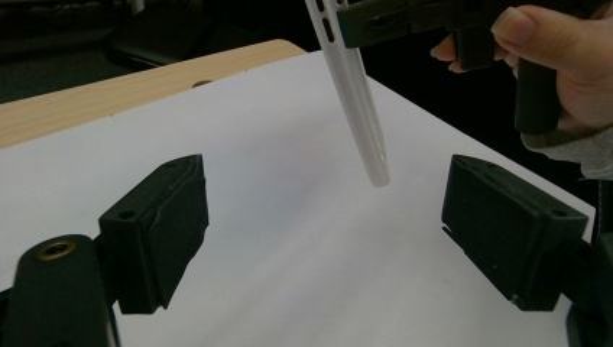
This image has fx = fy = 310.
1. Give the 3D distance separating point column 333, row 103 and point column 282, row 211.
approximately 22.3 centimeters
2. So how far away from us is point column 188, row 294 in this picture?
approximately 23.9 centimeters
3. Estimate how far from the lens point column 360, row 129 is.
approximately 17.3 centimeters
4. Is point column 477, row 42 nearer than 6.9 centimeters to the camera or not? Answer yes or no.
no
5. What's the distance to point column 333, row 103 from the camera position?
approximately 47.2 centimeters
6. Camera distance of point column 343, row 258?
approximately 29.3 centimeters
